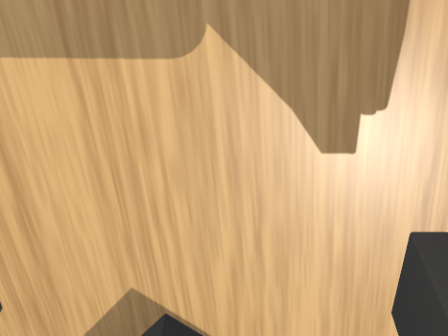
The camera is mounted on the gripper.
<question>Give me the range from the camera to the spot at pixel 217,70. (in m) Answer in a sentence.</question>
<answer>The spot at pixel 217,70 appears at a camera distance of 0.130 m.</answer>
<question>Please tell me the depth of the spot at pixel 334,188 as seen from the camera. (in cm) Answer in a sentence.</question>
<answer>Seen from the camera, the spot at pixel 334,188 lies at a depth of 14.6 cm.</answer>
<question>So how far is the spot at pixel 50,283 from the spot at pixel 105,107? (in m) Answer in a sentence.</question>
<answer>The spot at pixel 50,283 and the spot at pixel 105,107 are 0.067 m apart.</answer>
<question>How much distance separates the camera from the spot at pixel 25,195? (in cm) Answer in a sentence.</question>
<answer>Measured from the camera, the spot at pixel 25,195 is 15.1 cm away.</answer>
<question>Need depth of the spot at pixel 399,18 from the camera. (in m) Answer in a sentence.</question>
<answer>The spot at pixel 399,18 is at a depth of 0.122 m.</answer>
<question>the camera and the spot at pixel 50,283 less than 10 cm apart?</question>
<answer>no</answer>
